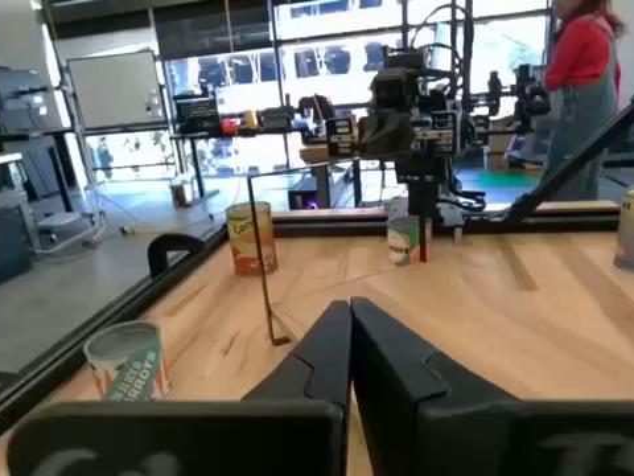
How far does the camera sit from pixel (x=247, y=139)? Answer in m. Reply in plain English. Roughly 4.80 m.
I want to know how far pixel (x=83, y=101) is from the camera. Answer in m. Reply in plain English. Estimated at 4.43 m.
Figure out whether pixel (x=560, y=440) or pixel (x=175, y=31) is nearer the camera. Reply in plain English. Pretty sure it's pixel (x=560, y=440).
